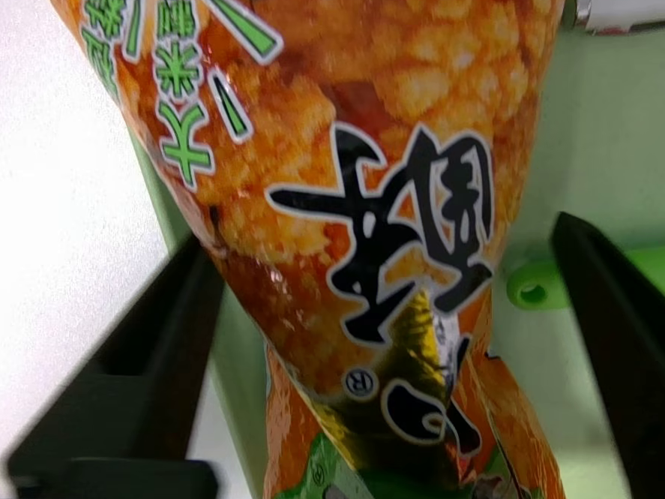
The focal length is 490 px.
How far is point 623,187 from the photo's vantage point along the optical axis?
12.9cm

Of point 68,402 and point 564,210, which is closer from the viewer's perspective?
point 68,402

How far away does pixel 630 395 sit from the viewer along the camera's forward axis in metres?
0.092

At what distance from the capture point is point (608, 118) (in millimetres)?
122

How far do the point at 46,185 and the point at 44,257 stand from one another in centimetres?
2.3

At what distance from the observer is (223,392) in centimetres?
15.8

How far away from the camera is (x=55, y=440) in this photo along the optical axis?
0.235 feet

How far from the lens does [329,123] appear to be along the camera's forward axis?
67 millimetres

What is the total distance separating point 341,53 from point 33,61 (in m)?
0.099

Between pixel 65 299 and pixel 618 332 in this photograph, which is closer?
pixel 618 332

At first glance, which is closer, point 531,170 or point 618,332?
point 618,332

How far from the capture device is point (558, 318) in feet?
0.486

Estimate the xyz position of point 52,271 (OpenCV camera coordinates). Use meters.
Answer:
(-0.085, 0.007, 0.150)

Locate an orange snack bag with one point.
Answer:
(346,201)

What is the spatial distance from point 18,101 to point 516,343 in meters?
0.157

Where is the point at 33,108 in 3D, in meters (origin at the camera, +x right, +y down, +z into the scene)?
(-0.078, -0.037, 0.129)

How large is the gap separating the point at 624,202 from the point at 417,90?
0.094 meters

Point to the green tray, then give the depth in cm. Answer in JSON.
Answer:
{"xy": [654, 133], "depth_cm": 12.3}

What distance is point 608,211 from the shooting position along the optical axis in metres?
0.132
